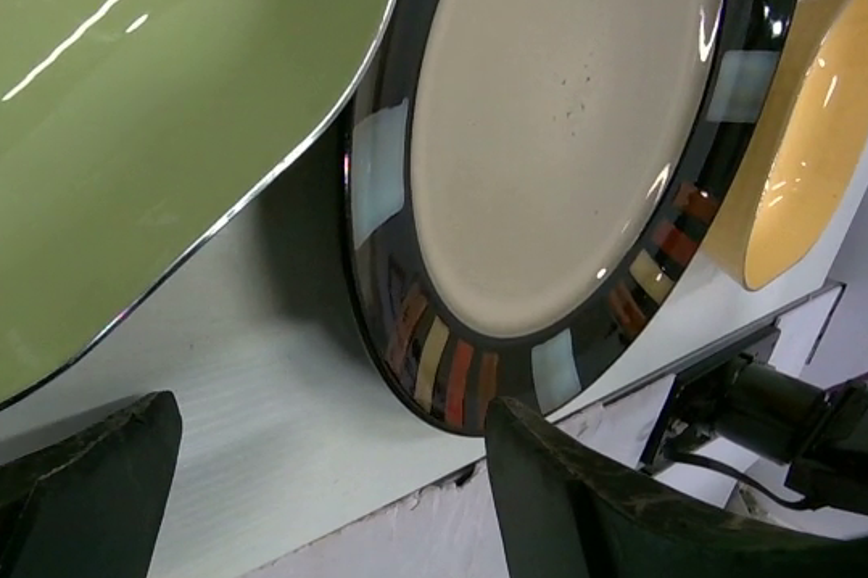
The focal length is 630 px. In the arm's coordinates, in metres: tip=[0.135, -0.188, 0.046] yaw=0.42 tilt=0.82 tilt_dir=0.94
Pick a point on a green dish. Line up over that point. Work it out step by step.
Green dish: pixel (71, 110)
Spot straight below the gripper: (256, 360)
Gap right in the image ≈ -0.036 m
Gap up in the image ≈ 0.069 m
Image right, in the arm's axes = (cos(yaw), sin(yaw)) = (cos(0.42), sin(0.42)) = (0.913, 0.408)
Image up, in the arm's axes = (-sin(yaw), cos(yaw)) = (-0.408, 0.913)
Move = gap right * image right + gap up * image up = -0.036 * (0.913, 0.408) + 0.069 * (-0.408, 0.913) = (-0.061, 0.048) m
Target = tip + move = (0.135, -0.188) + (-0.061, 0.048) = (0.074, -0.140) m
Length of the move = sqrt((-0.061)^2 + 0.048^2) = 0.078 m
Lined up already (within 0.02 m)? 0.078 >= 0.02, so no
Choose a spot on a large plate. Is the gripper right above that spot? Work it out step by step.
Large plate: pixel (559, 102)
Spot straight below the gripper: (256, 360)
Gap right in the image ≈ 0.109 m
Gap up in the image ≈ 0.057 m
Image right, in the arm's axes = (cos(yaw), sin(yaw)) = (cos(0.42), sin(0.42)) = (0.913, 0.408)
Image up, in the arm's axes = (-sin(yaw), cos(yaw)) = (-0.408, 0.913)
Move = gap right * image right + gap up * image up = 0.109 * (0.913, 0.408) + 0.057 * (-0.408, 0.913) = (0.076, 0.097) m
Target = tip + move = (0.135, -0.188) + (0.076, 0.097) = (0.211, -0.091) m
Length of the move = sqrt(0.076^2 + 0.097^2) = 0.123 m
Lined up (within 0.02 m)? 0.123 >= 0.02, so no
